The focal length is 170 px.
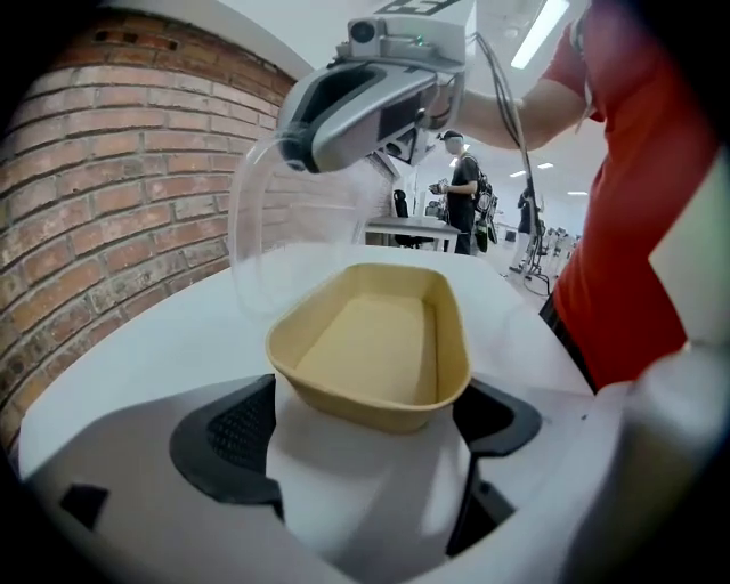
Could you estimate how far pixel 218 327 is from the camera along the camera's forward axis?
6.62 inches

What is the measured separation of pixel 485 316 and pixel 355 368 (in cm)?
18.1

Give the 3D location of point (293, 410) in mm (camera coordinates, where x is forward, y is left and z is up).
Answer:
(96, 47, -78)

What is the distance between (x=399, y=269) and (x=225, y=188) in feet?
1.804

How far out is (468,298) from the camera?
242 mm

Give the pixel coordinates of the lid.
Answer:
[275, 233]

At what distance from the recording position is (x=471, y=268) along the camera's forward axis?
0.368 m

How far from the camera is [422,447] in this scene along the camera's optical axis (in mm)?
76

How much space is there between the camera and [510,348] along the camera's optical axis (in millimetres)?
145

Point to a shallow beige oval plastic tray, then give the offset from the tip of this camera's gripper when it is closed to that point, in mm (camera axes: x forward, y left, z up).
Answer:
(376, 341), offset (44, -3, 8)

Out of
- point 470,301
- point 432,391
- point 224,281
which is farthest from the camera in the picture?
point 224,281

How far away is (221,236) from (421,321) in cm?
55.9

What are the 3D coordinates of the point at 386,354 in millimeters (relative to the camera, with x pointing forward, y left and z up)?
(139, -17, -52)

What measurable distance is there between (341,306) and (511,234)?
446.6cm

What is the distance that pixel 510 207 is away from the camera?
110.92 inches

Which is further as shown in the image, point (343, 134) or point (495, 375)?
point (495, 375)

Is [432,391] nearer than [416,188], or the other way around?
[432,391]

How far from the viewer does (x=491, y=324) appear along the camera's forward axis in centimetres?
18.3

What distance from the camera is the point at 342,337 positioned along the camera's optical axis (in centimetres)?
15.6
